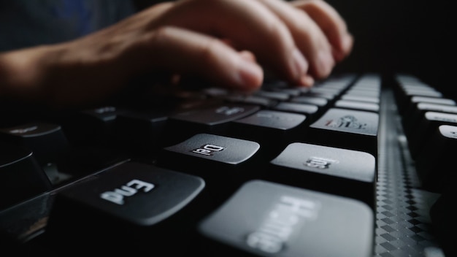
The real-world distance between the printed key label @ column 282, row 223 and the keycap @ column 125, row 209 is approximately 14 mm.
